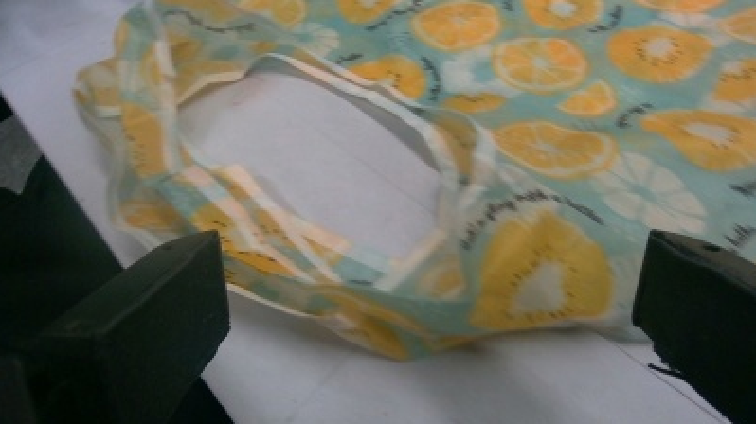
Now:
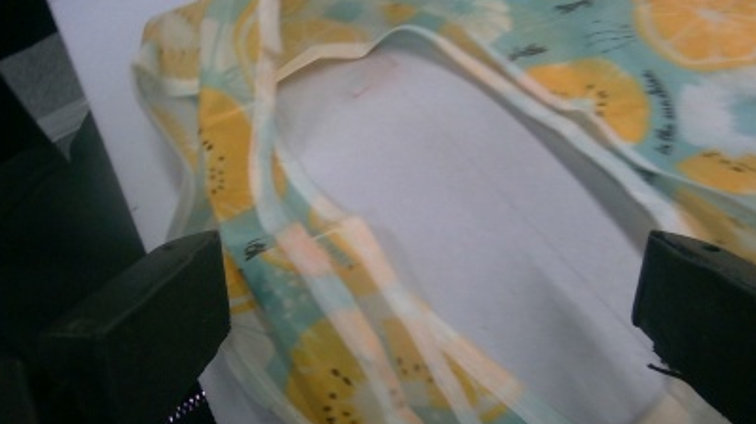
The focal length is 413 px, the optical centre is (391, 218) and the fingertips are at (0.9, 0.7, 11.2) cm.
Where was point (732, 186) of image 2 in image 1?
[468, 109]
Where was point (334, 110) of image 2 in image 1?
[222, 115]
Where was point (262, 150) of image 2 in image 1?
[171, 141]
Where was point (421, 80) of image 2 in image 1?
[281, 87]
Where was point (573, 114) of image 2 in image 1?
[374, 87]
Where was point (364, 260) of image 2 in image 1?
[241, 183]
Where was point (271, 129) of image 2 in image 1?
[176, 127]
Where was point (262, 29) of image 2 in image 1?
[160, 62]
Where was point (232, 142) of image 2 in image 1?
[147, 135]
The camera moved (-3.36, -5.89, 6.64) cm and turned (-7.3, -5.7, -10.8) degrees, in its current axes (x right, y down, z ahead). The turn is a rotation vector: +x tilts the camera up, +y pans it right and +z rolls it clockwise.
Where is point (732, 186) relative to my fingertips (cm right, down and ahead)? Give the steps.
In image 1: (468, 109)
Lens distortion: small
Corrected for the turn = (468, 109) rotated by (7.3, 5.7, 10.8) degrees = (541, 69)
Parallax in x = 541 − 732 = -191 px
Pixels from centre = 541 − 391 = 150 px
Depth = (focal length × move right − pixels from centre × move ahead) ÷ parallax = (413 × (-3.36) − 150 × 6.64) ÷ (-191) = (-1387.68 − 996) ÷ (-191) = -2383.68 ÷ (-191) = 12.5 cm
Right of the camera = (x − centre x) × depth ÷ focal length = (732 − 391) × 12.5 ÷ 413 = 10.3 cm
Down from the camera = (y − centre y) × depth ÷ focal length = (186 − 218) × 12.5 ÷ 413 = -1.0 cm
Offset = (right, down, depth) − fingertips = (10.3, -1.0, 12.5) − (0.9, 0.7, 11.2) = (9.4, -1.7, 1.3) cm
Is that point where the fingertips would close? no
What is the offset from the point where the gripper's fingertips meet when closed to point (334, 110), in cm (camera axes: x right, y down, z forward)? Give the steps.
In image 1: (222, 115)
Lens distortion: small
Corrected for the turn = (222, 115) rotated by (7.3, 5.7, 10.8) degrees = (289, 35)
Parallax in y = 35 − 110 = -75 px
Pixels from centre = 35 − 218 = -183 px
Depth = (focal length × move down − pixels from centre × move ahead) ÷ parallax = (413 × (-5.89) − (-183) × 6.64) ÷ (-75) = (-2432.57 − (-1215.12)) ÷ (-75) = -1217.45 ÷ (-75) = 16.2 cm
Right of the camera = (x − centre x) × depth ÷ focal length = (334 − 391) × 16.2 ÷ 413 = -2.2 cm
Down from the camera = (y − centre y) × depth ÷ focal length = (110 − 218) × 16.2 ÷ 413 = -4.2 cm
Offset = (right, down, depth) − fingertips = (-2.2, -4.2, 16.2) − (0.9, 0.7, 11.2) = (-3.1, -4.9, 5.0) cm
Is that point where the fingertips would close? no
